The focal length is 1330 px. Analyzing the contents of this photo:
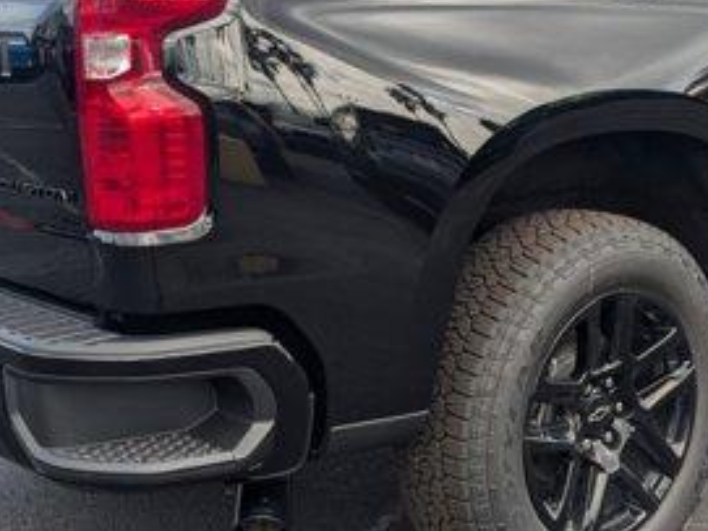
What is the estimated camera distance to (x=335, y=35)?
7.76 ft

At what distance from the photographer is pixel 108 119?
7.33 ft

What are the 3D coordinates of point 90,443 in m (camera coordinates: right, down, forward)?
(-0.45, 0.30, 2.36)

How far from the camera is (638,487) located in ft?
9.65

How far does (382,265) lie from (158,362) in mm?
448

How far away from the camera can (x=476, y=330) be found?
263cm

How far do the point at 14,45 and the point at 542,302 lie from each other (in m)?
1.10

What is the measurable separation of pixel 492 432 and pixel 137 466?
69 cm

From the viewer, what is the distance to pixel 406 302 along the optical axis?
251 centimetres

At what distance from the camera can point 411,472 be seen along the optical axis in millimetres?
2701

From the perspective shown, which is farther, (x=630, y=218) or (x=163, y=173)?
(x=630, y=218)

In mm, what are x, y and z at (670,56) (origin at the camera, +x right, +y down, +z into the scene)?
(684, -453, 2809)

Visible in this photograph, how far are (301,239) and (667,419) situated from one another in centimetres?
113

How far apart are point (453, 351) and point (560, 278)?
0.87ft

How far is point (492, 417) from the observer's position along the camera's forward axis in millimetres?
2602

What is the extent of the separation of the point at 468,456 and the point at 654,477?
632mm

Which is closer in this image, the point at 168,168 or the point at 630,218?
the point at 168,168

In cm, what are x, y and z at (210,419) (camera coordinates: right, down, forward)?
(-25, 27, 241)

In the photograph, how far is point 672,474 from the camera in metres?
3.00

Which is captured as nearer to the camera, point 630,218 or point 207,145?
point 207,145

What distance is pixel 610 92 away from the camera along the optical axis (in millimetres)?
2695
